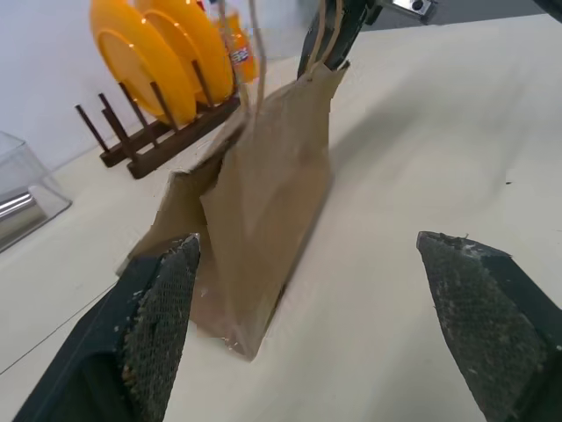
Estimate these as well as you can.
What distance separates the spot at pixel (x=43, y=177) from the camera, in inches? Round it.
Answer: I'd say 21 in.
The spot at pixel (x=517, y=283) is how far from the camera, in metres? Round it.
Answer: It's roughly 0.07 m from the lens.
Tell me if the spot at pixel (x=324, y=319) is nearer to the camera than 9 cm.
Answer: no
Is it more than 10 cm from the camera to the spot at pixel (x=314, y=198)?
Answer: yes
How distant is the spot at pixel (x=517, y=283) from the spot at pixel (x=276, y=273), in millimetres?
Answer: About 168 mm, straight-line.
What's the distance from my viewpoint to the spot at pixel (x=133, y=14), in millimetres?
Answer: Somewhere near 393 mm.
